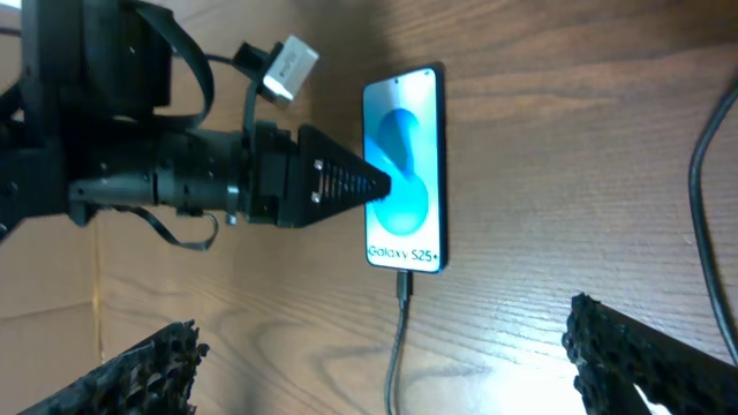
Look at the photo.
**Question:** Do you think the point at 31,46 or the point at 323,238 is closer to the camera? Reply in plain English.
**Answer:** Of the point at 31,46 and the point at 323,238, the lower depth value goes to the point at 31,46.

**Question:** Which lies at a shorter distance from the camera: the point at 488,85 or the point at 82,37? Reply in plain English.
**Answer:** Of the point at 488,85 and the point at 82,37, the lower depth value goes to the point at 82,37.

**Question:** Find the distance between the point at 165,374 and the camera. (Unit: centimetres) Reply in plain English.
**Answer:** The point at 165,374 has a depth from the camera of 8.4 centimetres.

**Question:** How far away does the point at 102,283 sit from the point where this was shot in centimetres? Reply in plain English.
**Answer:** Relative to the camera, the point at 102,283 sits at a depth of 80.9 centimetres.

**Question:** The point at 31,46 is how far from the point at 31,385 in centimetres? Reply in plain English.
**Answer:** The straight-line distance between the point at 31,385 and the point at 31,46 is 88.2 centimetres.

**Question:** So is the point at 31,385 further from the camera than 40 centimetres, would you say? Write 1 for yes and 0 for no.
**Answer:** 1

